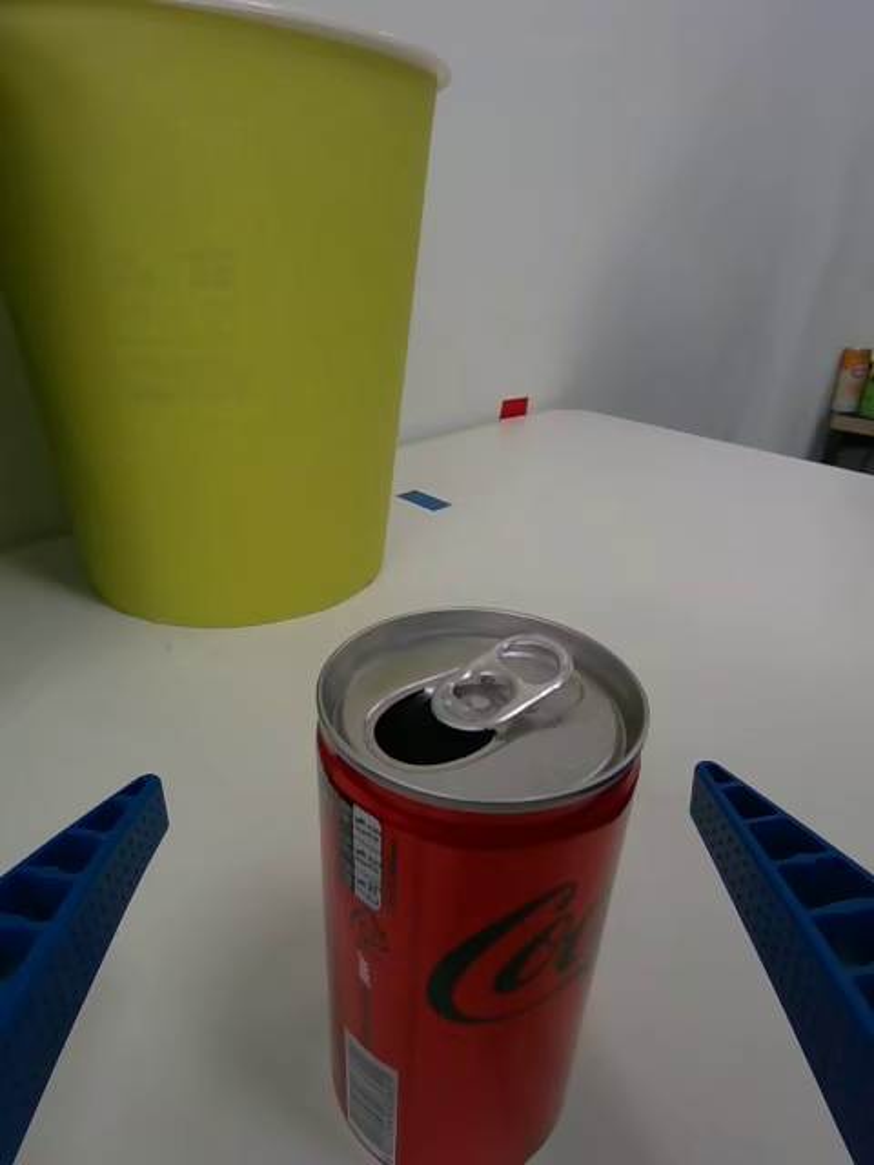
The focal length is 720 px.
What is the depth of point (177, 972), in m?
0.177
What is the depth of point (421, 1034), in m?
0.116
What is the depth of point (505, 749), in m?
0.103
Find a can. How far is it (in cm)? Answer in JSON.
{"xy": [479, 894], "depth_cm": 9.9}
